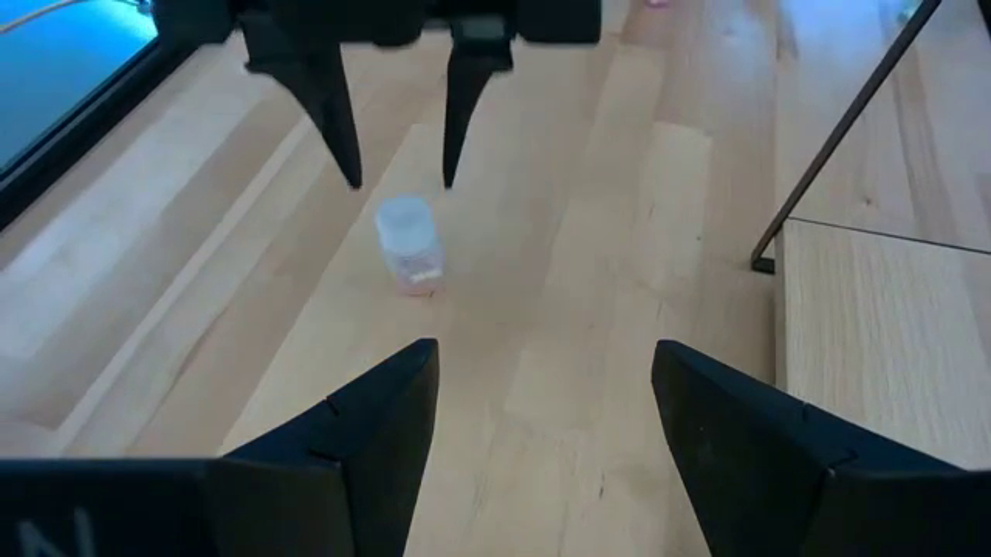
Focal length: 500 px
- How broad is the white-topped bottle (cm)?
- 3.3 cm
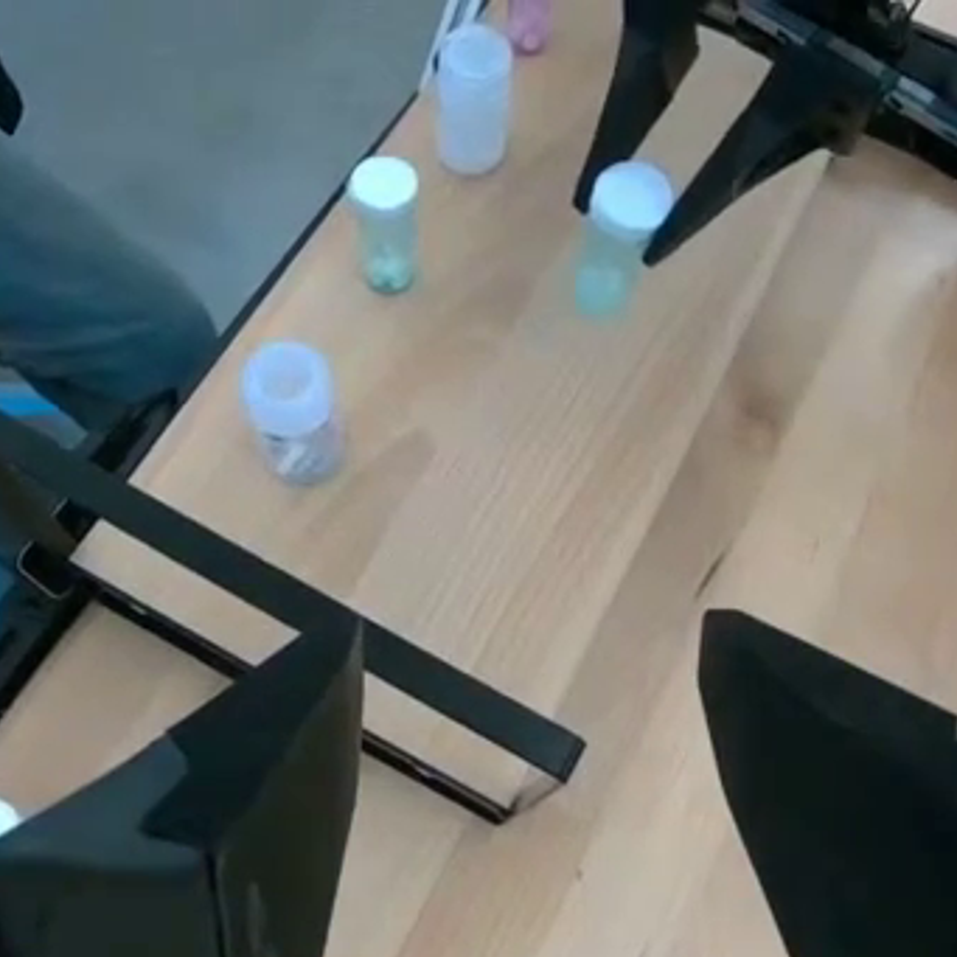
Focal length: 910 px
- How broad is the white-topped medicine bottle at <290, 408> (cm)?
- 3.1 cm
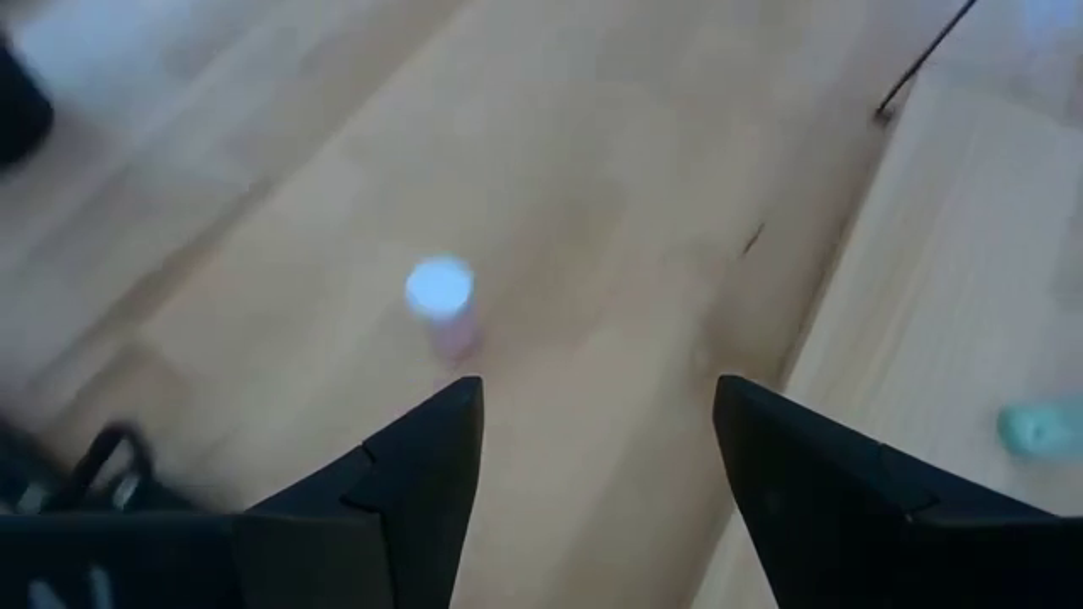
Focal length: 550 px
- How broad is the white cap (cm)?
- 2.7 cm
